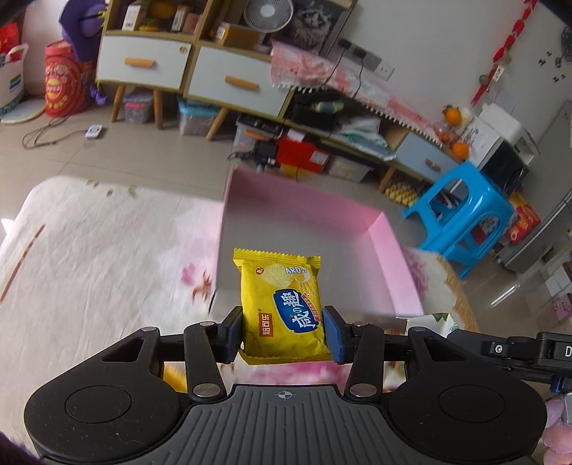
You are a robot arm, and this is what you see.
<question>To tow the blue plastic stool at (449, 236) farther from the yellow cracker packet at (282, 328), which way should the robot drag it, right or left?</question>
<answer>right</answer>
<question>When adding a border on one side to centre the blue plastic stool at (449, 236), which side gets the border, left or right?</question>
<answer>right</answer>
<question>Suppose a person claims the yellow cracker packet at (282, 328) is farther from the lens than the blue plastic stool at (449, 236). Is that person wrong or right?</question>
<answer>wrong</answer>
<question>If the photo were flipped upside down, which of the blue plastic stool at (449, 236) or the yellow cracker packet at (282, 328) would end up nearer the top edge?</question>
<answer>the yellow cracker packet</answer>
